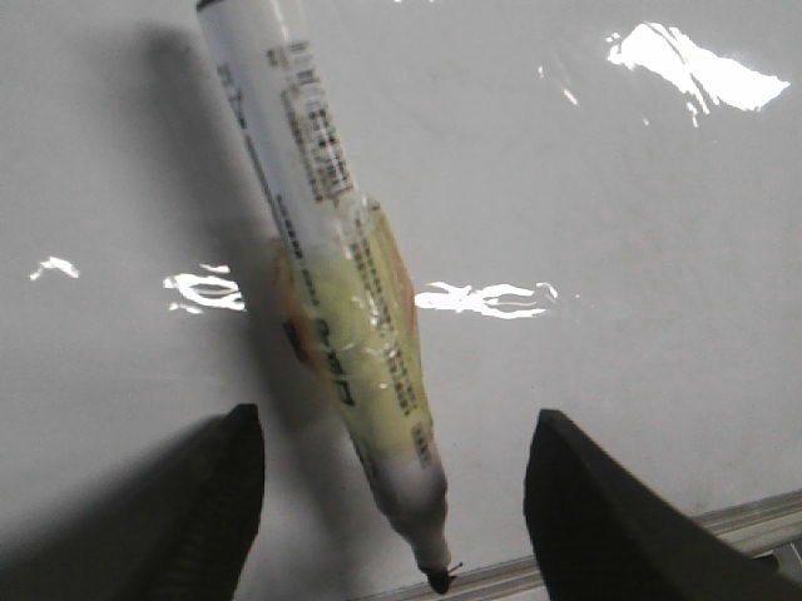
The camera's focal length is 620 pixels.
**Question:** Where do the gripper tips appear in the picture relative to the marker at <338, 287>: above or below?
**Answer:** below

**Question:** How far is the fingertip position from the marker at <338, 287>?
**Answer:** 3.4 centimetres

